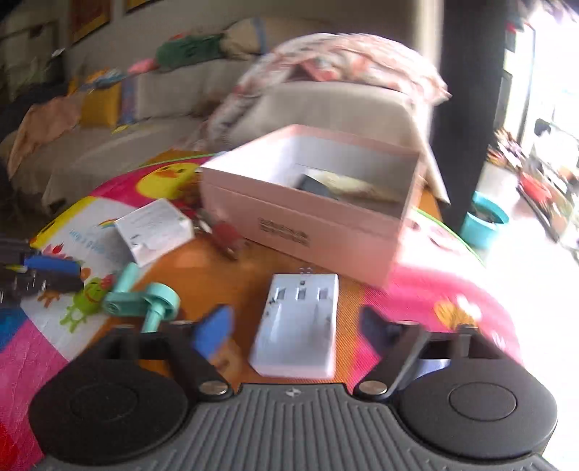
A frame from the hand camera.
### Which is the more distant of the spot at pixel column 111, row 70 and the spot at pixel column 339, row 346?
The spot at pixel column 111, row 70

### what depth is the spot at pixel column 439, row 262 at
242 mm

### Along the viewing direction, how far away is the spot at pixel column 241, row 58?
903 mm

### Which one is more in the foreground, the spot at pixel column 418, row 263 or the spot at pixel column 258, row 53?
The spot at pixel column 418, row 263

### From the camera, how far is the spot at pixel column 160, row 132?
850 mm

### Kindly provide the distance between the spot at pixel column 160, row 132 and the spot at pixel column 418, row 263.
964 mm

### Determine the distance from the spot at pixel column 339, row 346 to the spot at pixel column 439, row 262.
143 mm

### For the log: distance between the spot at pixel column 111, row 70 and the spot at pixel column 258, row 53?
1274 mm

